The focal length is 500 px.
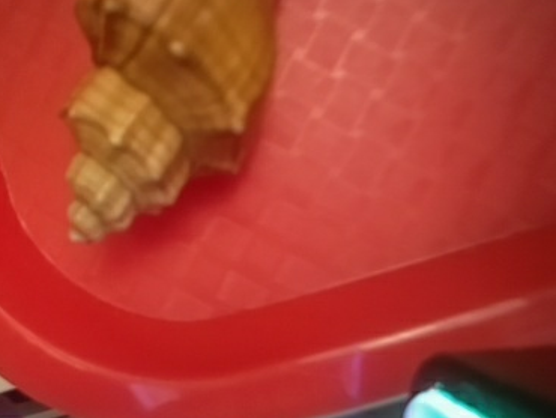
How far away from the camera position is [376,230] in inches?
3.93

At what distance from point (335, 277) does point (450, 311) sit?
0.023 m

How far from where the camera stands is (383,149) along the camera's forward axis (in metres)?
0.100

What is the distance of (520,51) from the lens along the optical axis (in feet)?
0.331

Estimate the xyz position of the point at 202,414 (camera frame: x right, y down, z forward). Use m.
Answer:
(-0.013, 0.035, 0.081)

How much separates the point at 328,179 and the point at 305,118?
0.013 m

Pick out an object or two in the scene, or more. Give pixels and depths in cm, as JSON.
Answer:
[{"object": "shell", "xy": [173, 53], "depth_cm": 6.8}, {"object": "red tray", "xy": [226, 367], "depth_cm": 8.4}]

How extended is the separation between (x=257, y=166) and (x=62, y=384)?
2.17 inches

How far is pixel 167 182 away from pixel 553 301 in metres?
0.066

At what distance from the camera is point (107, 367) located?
0.272 feet

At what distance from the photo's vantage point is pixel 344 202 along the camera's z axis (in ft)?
0.329

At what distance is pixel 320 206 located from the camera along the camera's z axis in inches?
3.94

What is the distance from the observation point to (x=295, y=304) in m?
0.098

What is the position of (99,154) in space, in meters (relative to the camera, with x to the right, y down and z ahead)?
(-0.026, -0.008, 0.072)

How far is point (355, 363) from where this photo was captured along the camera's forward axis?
8.2 cm
